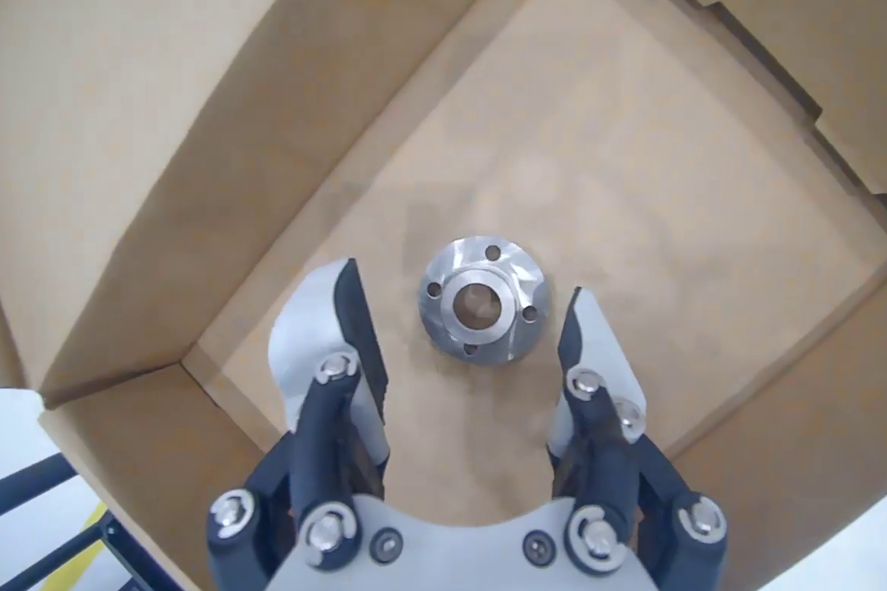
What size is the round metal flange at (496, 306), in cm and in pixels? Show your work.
True size ≈ 5.4 cm
Endpoints: (425, 270), (542, 329)
Size in the image = √((542 − 425)² + (329 − 270)²) = 131 px
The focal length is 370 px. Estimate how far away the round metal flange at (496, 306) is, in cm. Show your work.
Depth = focal length × true size / size in the image = 370 × 5.4 / 131 = 15.3 cm
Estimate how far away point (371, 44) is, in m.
0.119
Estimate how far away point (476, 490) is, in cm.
17.1
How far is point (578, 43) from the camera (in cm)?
13.7
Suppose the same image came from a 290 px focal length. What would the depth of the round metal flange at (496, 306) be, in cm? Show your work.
Depth = focal length × true size / size in the image = 290 × 5.4 / 131 = 12.0 cm
